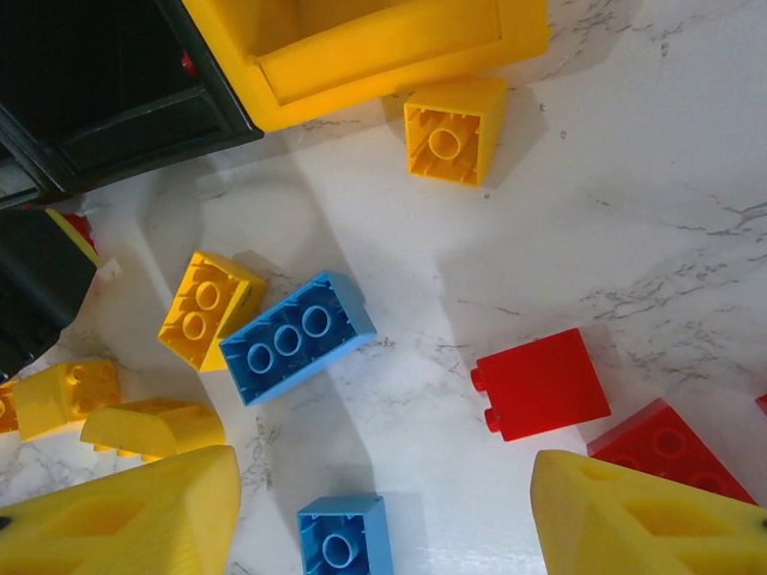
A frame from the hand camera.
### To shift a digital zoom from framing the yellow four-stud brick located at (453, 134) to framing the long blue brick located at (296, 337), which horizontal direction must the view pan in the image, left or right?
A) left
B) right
A) left

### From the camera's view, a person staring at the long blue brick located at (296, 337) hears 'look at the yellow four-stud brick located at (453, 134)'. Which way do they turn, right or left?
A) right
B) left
A) right

